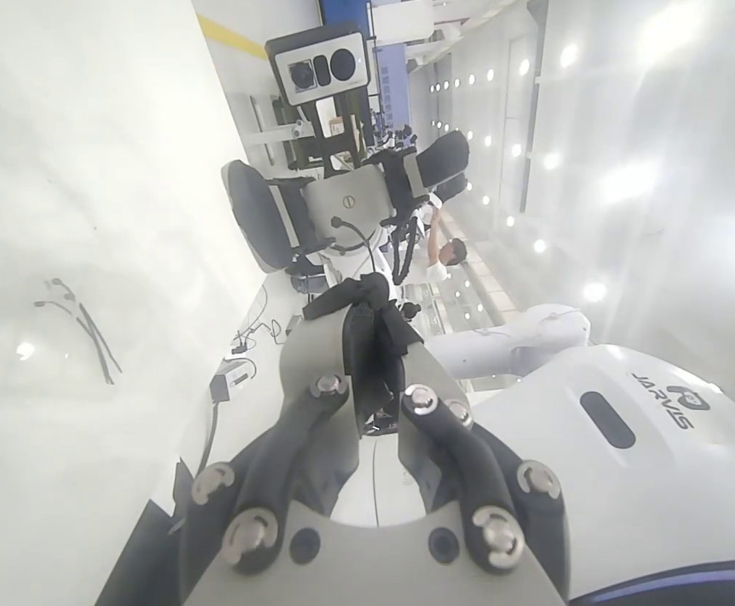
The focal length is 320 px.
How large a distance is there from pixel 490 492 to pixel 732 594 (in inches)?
14.11

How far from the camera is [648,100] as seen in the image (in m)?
3.21

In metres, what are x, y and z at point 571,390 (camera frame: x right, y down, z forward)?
(0.243, 0.104, 0.366)

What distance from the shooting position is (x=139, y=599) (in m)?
0.51

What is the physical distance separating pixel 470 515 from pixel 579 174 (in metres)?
5.21

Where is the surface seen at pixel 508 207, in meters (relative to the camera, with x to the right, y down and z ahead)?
(2.566, -1.713, 5.772)

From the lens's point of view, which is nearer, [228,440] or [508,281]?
[228,440]

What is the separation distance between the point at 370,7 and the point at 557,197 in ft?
13.11

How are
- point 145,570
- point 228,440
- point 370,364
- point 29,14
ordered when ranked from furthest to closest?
point 228,440
point 145,570
point 29,14
point 370,364

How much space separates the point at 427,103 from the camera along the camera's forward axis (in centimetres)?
656.5

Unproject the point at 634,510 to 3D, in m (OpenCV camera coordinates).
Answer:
(0.238, 0.185, 0.268)

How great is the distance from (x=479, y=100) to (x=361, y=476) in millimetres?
7378

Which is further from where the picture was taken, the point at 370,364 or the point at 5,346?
the point at 5,346

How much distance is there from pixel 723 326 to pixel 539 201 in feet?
9.30

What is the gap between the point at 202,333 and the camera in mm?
460

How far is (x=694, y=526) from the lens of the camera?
0.24 metres

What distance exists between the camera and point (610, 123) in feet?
11.93

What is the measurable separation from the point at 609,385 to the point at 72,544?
1.693ft

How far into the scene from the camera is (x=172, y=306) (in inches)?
16.18

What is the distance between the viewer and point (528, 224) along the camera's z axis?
17.174ft

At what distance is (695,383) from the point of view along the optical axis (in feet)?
1.05

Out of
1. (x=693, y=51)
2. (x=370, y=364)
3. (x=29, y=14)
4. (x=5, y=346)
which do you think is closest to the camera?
(x=370, y=364)

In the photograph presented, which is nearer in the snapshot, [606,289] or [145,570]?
[145,570]
